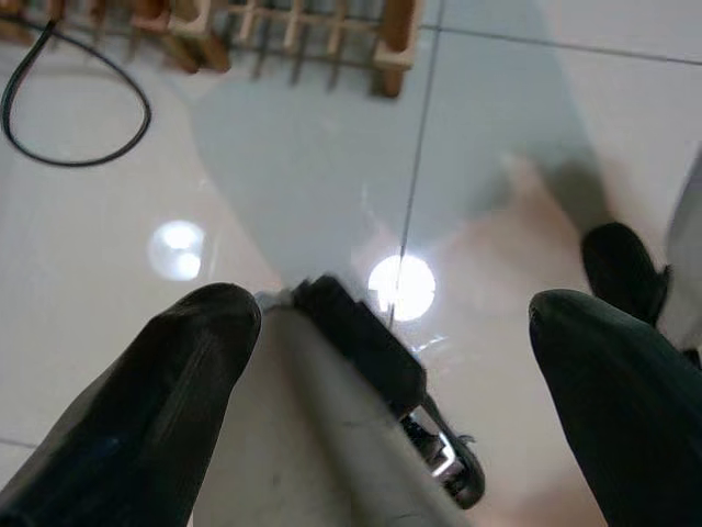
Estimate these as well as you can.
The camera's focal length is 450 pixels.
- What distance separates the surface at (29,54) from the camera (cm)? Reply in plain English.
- The surface at (29,54) sits about 54.8 cm away.
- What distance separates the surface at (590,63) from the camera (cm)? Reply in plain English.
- The surface at (590,63) sits about 53.6 cm away.
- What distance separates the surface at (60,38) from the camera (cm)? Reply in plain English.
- The surface at (60,38) sits about 54.5 cm away.
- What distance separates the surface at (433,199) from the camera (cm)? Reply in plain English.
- The surface at (433,199) sits about 54.4 cm away.
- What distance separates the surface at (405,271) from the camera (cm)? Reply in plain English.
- The surface at (405,271) sits about 54.6 cm away.
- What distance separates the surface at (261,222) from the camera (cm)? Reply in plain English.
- The surface at (261,222) sits about 54.8 cm away.
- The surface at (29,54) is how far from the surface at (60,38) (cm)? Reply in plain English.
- 4.5 cm or so.
